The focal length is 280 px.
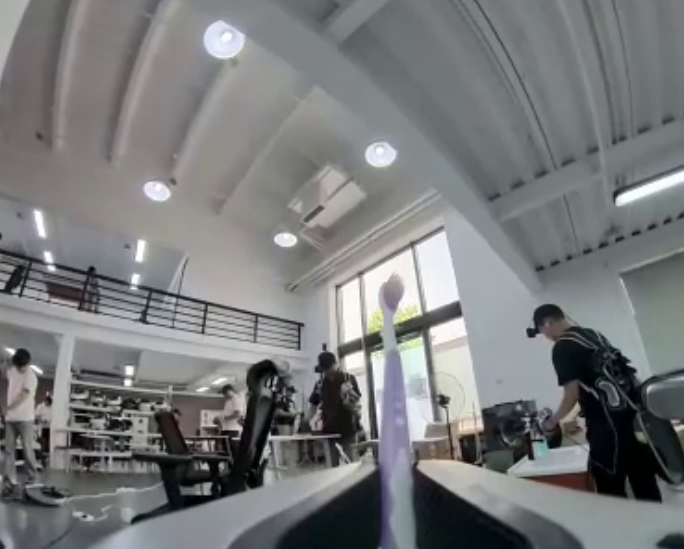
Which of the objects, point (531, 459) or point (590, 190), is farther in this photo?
point (590, 190)

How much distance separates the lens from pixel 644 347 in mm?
2229

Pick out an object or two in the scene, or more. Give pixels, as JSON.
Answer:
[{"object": "toothbrush", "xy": [393, 436]}]

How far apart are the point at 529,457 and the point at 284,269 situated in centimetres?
753.8

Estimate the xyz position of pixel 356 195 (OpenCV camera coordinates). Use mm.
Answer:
(286, -1668, 5949)

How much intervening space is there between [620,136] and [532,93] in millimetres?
963

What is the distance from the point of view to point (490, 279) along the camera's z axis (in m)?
4.183

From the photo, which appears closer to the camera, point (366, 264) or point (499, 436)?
point (499, 436)

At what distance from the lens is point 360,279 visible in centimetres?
726.6

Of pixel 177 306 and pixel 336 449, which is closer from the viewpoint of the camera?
pixel 336 449

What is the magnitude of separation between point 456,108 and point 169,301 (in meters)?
6.454

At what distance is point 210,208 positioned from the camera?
6.969 meters

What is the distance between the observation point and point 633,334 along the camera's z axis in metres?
2.336

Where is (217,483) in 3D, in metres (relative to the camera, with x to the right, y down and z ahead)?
(-0.604, 0.898, 1.021)

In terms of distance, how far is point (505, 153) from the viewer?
1.925 meters

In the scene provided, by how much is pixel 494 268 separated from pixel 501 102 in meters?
3.176

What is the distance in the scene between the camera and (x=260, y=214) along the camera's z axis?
714.3 centimetres

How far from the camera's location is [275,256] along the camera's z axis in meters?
7.971
